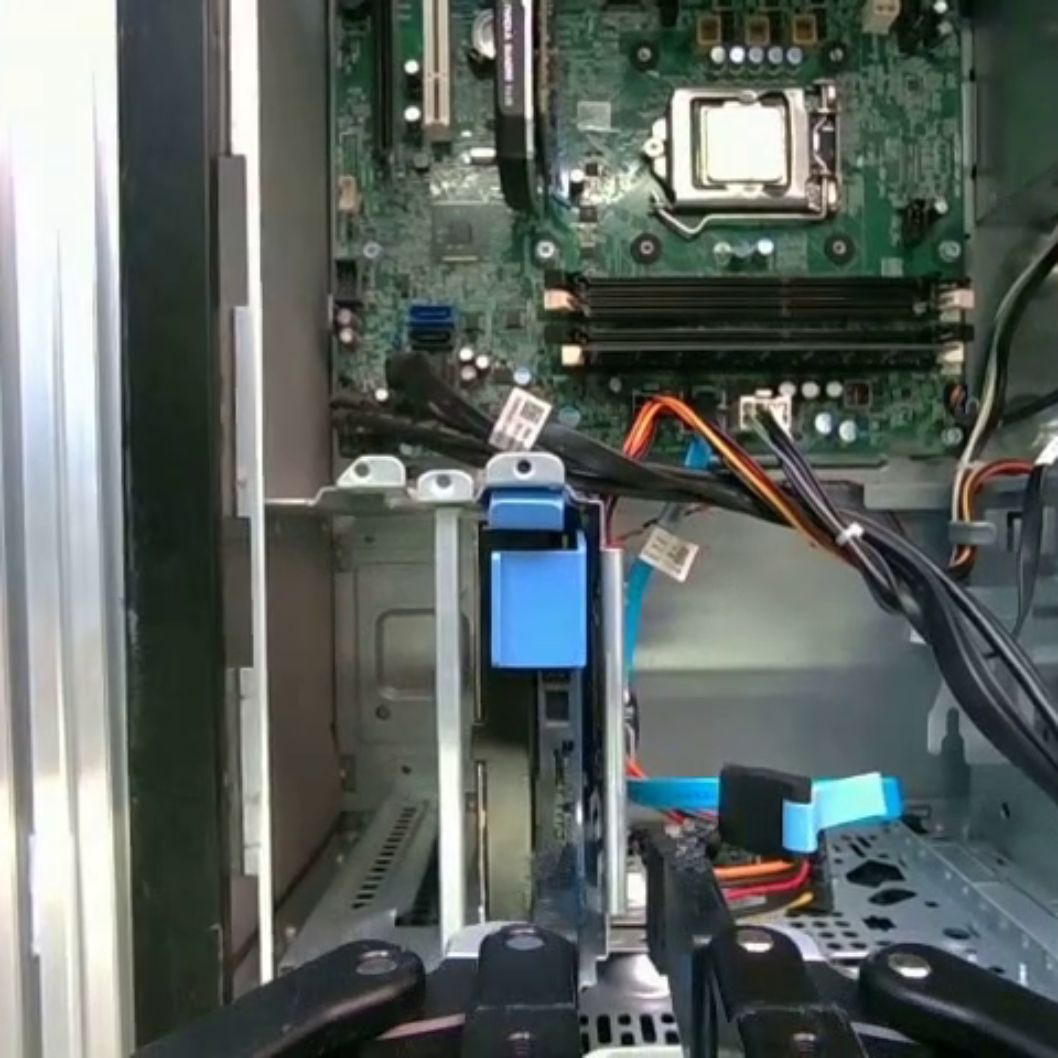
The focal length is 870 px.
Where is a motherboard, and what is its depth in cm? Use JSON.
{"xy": [607, 203], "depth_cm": 33.5}
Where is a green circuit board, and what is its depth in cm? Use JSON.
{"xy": [426, 225], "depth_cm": 33.4}
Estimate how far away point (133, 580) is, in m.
0.176
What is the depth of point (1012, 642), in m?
0.260
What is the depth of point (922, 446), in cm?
34.1
